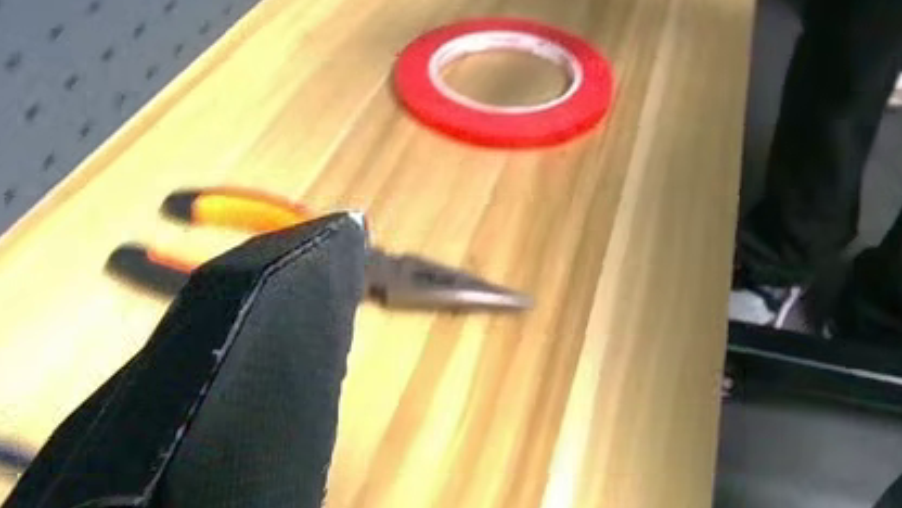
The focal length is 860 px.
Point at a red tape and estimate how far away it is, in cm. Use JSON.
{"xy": [551, 122], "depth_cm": 42.5}
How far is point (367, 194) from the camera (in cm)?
38.2
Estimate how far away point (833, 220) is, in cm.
102.0
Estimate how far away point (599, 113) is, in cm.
44.0
